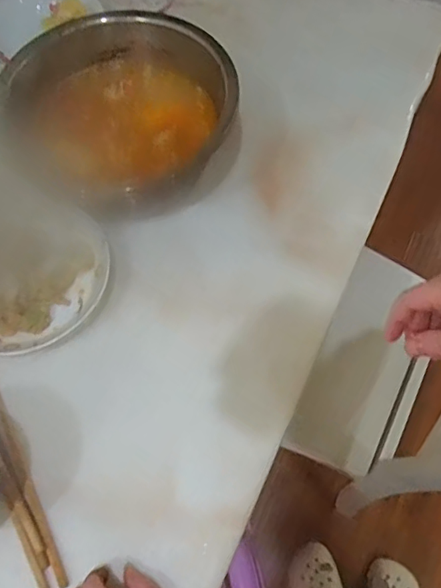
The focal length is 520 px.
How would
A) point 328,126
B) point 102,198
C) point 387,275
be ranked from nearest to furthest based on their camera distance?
point 102,198, point 328,126, point 387,275

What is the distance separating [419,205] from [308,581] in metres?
1.294

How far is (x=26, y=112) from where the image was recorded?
2.034ft

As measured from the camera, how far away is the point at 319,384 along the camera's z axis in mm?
855

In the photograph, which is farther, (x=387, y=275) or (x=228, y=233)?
(x=387, y=275)

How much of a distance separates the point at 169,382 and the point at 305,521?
2.805 feet

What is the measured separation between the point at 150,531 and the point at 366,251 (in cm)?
71.3

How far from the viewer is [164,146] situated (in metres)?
0.632

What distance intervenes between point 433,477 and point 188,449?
36.2 centimetres

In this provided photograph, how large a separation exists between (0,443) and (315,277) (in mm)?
384

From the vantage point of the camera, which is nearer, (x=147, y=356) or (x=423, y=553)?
(x=147, y=356)

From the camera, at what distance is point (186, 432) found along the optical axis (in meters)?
0.533

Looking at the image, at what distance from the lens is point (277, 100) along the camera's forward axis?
75.8cm

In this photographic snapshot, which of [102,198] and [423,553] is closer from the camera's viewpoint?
[102,198]

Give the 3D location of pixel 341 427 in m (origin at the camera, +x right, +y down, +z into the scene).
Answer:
(0.193, 0.213, 0.838)

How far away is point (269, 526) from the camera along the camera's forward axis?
4.057 feet

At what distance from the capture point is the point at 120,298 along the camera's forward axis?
593 millimetres

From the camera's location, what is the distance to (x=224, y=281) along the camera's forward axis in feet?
2.034

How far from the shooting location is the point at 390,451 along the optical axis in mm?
817

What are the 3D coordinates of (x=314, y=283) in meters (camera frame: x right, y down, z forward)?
(0.109, -0.012, 0.604)

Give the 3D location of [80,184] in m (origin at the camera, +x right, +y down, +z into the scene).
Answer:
(-0.170, -0.133, 0.629)

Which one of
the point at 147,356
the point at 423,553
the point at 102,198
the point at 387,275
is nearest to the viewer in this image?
the point at 147,356

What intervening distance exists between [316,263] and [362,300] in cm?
44.2
